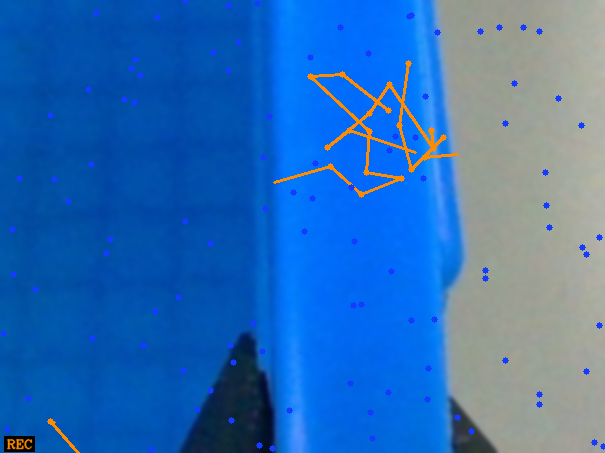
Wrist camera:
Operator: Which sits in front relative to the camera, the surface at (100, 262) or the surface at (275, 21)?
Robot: That's the surface at (275, 21).
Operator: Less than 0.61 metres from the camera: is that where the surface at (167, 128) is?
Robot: Yes
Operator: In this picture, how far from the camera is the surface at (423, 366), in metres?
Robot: Estimated at 0.078 metres.
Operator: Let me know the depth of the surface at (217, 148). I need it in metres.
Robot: Maybe 0.253 metres.
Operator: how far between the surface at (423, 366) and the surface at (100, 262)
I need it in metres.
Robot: approx 0.176 metres
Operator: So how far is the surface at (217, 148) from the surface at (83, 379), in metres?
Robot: ~0.078 metres
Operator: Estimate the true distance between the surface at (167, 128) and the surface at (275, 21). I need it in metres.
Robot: I'd say 0.168 metres.
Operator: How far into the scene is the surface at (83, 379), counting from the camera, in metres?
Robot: 0.229 metres.
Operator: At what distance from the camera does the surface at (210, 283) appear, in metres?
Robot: The depth is 0.243 metres.
